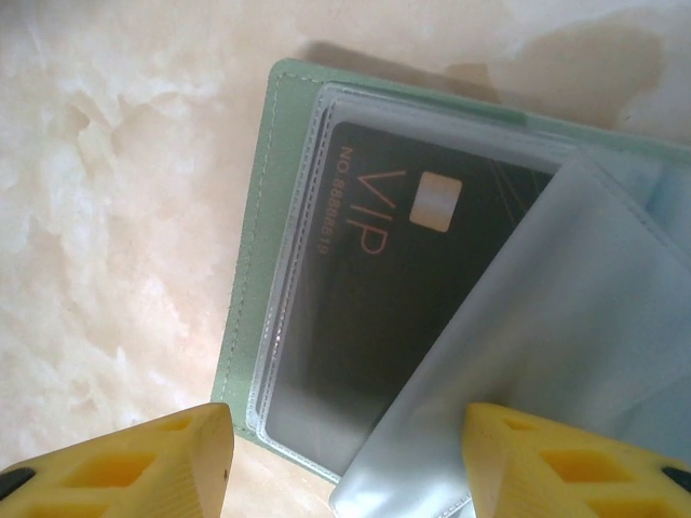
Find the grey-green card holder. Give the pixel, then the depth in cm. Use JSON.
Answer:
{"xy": [244, 324], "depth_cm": 11.7}

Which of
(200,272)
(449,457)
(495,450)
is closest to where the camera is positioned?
(495,450)

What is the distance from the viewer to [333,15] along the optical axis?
103mm

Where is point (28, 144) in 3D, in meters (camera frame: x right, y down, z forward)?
(-0.122, -0.046, 0.161)

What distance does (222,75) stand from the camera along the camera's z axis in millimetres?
119

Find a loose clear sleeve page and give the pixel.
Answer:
(561, 324)

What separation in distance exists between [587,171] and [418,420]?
62 mm

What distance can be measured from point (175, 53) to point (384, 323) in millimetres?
100

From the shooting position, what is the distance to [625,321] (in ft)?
0.264

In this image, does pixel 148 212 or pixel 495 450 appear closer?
pixel 495 450

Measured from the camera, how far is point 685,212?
7.4 cm

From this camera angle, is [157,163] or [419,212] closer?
[419,212]

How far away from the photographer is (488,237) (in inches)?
3.33

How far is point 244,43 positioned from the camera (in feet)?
0.375

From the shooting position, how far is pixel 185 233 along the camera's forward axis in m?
0.133

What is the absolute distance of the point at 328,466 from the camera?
4.33 inches

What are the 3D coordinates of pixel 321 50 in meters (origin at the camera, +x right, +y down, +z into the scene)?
(-0.006, -0.053, 0.105)

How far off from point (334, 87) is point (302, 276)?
4.4 cm
